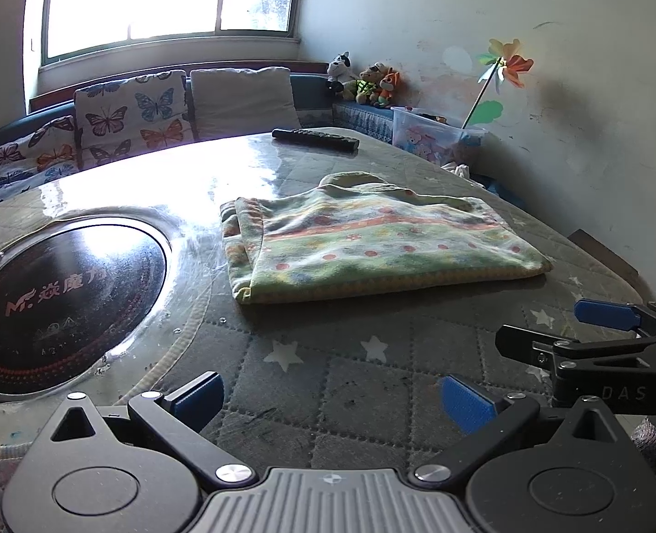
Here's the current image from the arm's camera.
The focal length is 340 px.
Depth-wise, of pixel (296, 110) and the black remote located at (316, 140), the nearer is the black remote located at (316, 140).
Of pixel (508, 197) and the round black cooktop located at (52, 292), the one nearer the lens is the round black cooktop located at (52, 292).
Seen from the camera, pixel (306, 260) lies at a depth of 0.26 m.
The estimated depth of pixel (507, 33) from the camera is 1.21 m.
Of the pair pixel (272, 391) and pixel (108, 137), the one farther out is pixel (108, 137).
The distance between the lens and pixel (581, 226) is 1.24 m.
